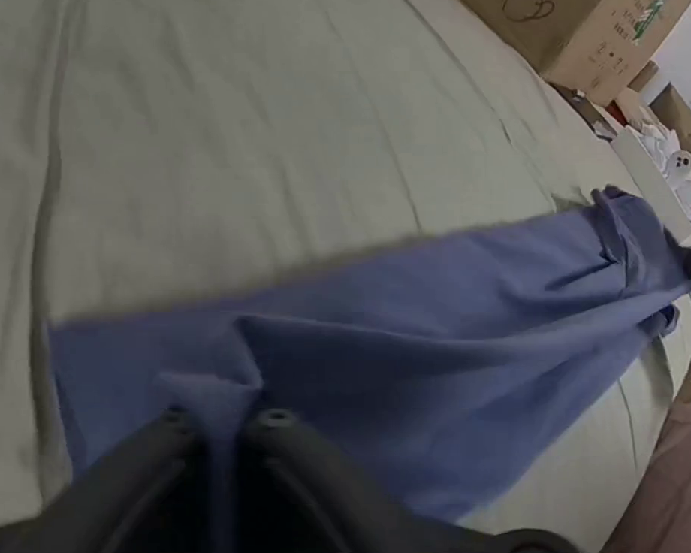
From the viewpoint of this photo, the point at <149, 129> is 23.0 cm away.
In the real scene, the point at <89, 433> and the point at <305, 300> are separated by 12.4 cm, point to point.
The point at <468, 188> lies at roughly 37.8 cm from the camera.
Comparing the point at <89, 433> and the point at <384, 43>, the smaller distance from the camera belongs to the point at <89, 433>.
